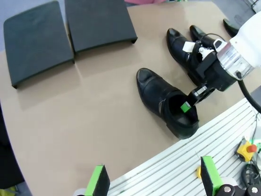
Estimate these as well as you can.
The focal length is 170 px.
### Verify: width of the held shoe at pixel (165, 101) > 7 centimeters? Reply YES or NO.
YES.

### In this picture, how far from the camera is the held shoe at pixel (165, 101)?
45.8 centimeters.

### What's the depth to the stand at pixel (35, 40)?
40.4 centimeters.

